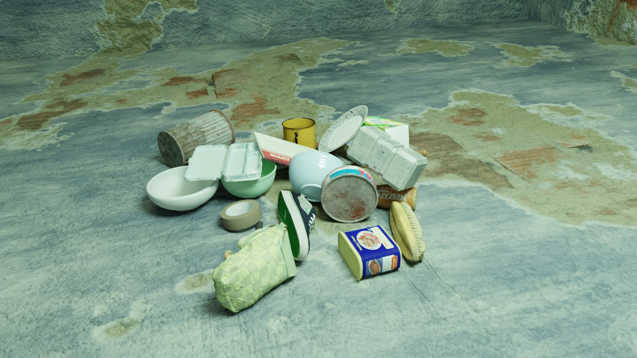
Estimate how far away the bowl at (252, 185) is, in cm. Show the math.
Edge pixels: (225, 188), (276, 165)
Real size across the view ≈ 14.6 cm
Apparent size = √((276 − 225)² + (188 − 165)²) = 56 px
Focal length ≈ 460 px
Distance = focal length × real size / apparent size = 460 × 14.6 / 56 = 119.9 cm
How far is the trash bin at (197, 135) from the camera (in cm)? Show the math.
Edge pixels: (160, 153), (231, 123)
Real size across the view ≈ 23.2 cm
Apparent size = √((231 − 160)² + (153 − 123)²) = 77 px
Distance = focal length × real size / apparent size = 460 × 23.2 / 77 = 138.6 cm
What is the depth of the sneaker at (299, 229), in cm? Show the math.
Edge pixels: (296, 193), (296, 260)
Real size across the view ≈ 15.0 cm
Apparent size = 260 − 193 = 67 px
Distance = focal length × real size / apparent size = 460 × 15.0 / 67 = 103.0 cm
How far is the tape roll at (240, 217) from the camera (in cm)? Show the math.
Edge pixels: (220, 215), (261, 215)
Real size across the view ≈ 9.8 cm
Apparent size = 261 − 220 = 41 px
Distance = focal length × real size / apparent size = 460 × 9.8 / 41 = 110.0 cm
